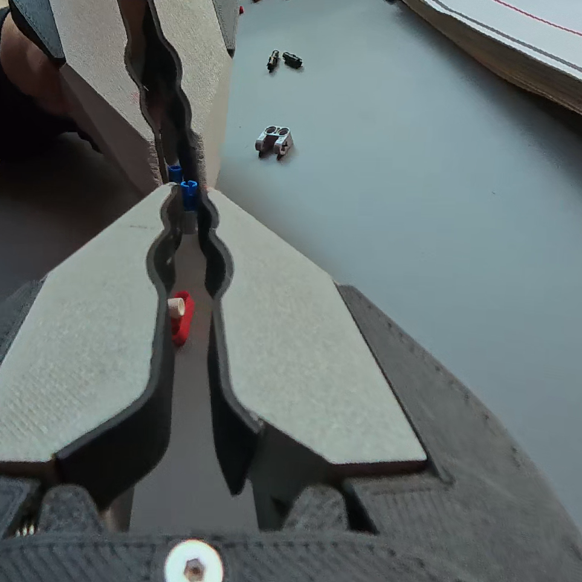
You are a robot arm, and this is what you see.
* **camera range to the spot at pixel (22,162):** 32.1 centimetres
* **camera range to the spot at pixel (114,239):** 10.2 centimetres
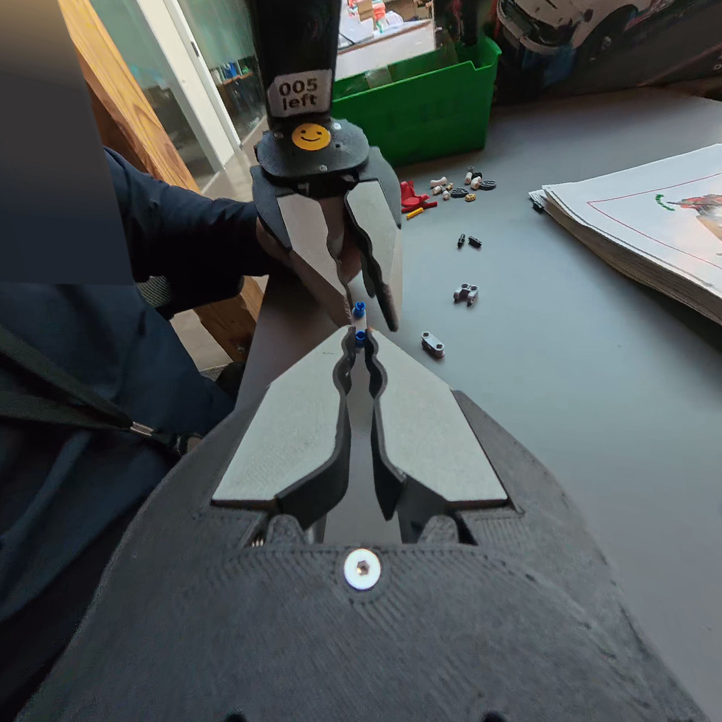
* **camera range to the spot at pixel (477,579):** 4.9 centimetres
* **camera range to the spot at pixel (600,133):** 39.8 centimetres
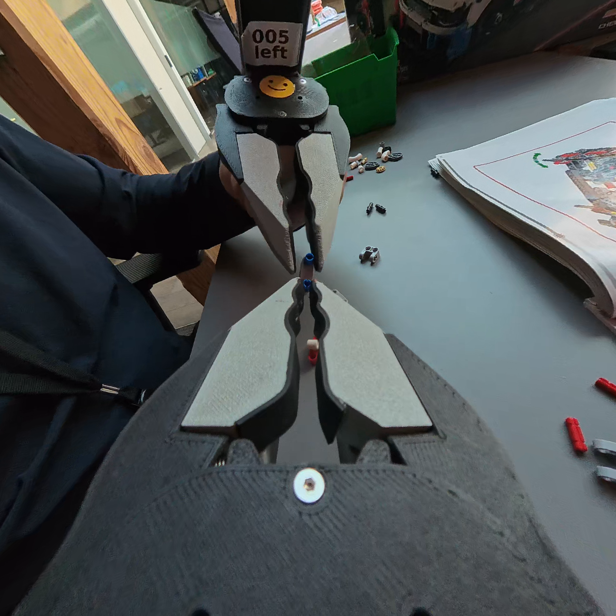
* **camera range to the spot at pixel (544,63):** 41.2 centimetres
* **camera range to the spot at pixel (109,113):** 73.4 centimetres
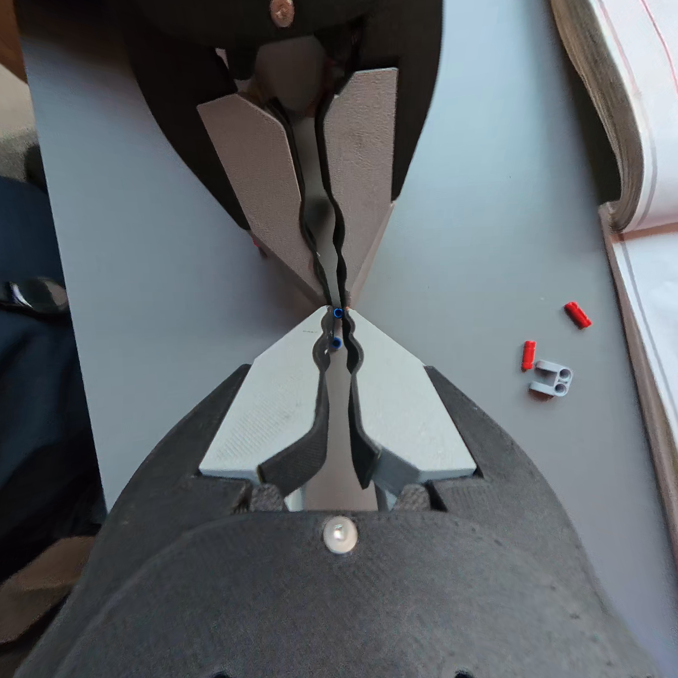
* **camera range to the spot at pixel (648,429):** 15.0 centimetres
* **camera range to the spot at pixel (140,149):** 17.4 centimetres
